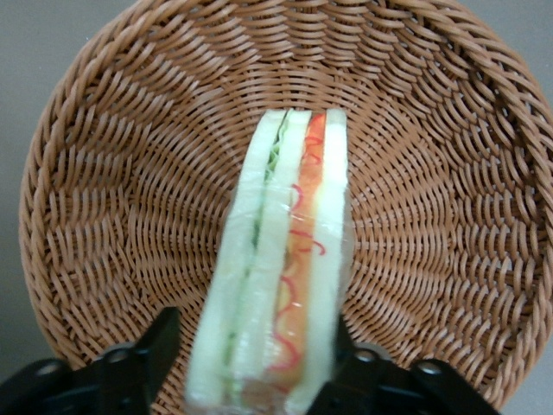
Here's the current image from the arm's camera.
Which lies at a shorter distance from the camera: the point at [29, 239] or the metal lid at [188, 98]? I can't find the metal lid in this picture.
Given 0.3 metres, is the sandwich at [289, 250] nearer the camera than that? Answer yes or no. yes
